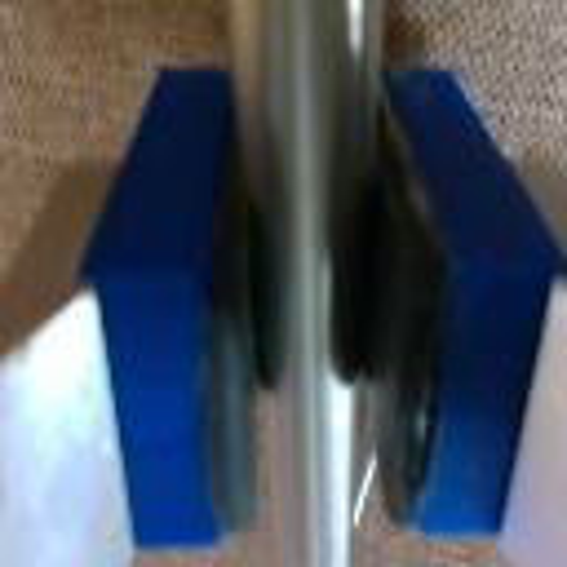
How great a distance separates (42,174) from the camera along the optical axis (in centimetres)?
11.7

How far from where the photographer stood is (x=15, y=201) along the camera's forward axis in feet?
0.39

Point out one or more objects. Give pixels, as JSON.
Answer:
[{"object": "silvery bar handle", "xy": [299, 135]}]
